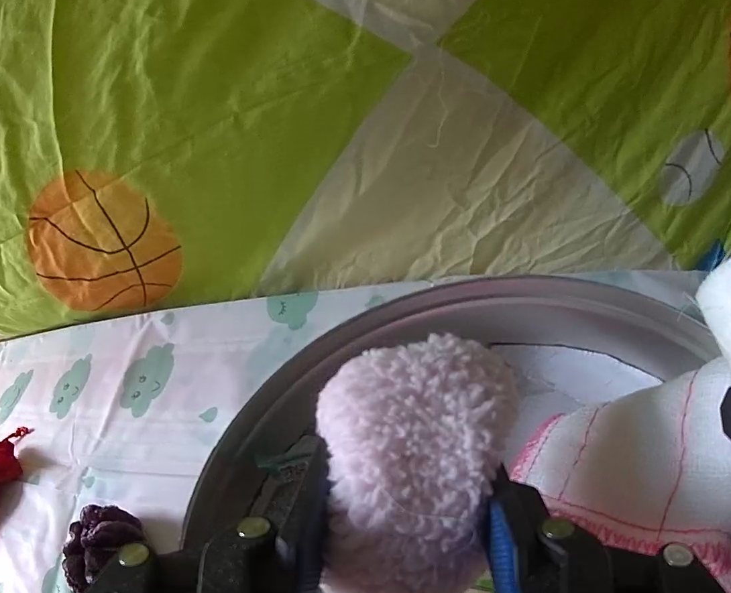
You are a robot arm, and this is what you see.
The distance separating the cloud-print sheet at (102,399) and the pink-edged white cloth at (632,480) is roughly 33.8 cm.
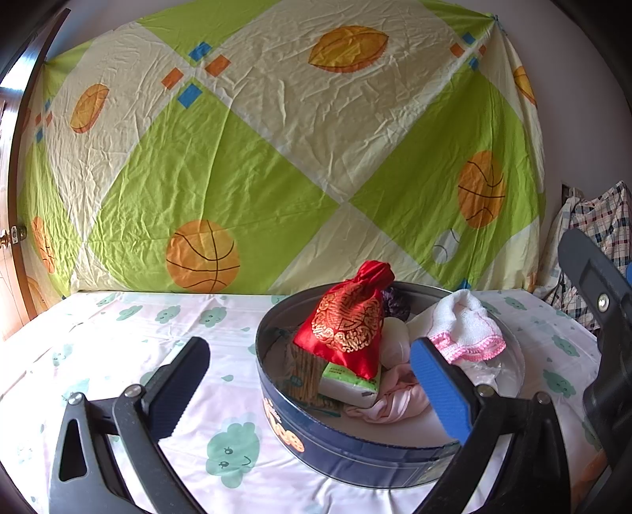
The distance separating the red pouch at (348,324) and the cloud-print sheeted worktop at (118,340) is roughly 34.5 cm.
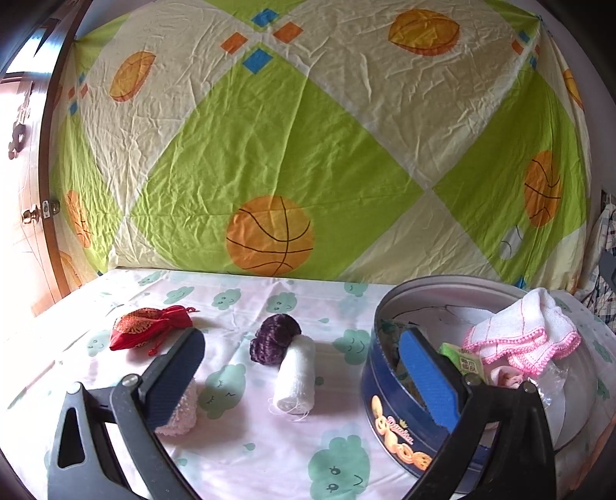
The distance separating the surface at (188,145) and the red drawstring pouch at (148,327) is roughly 28.7 cm.
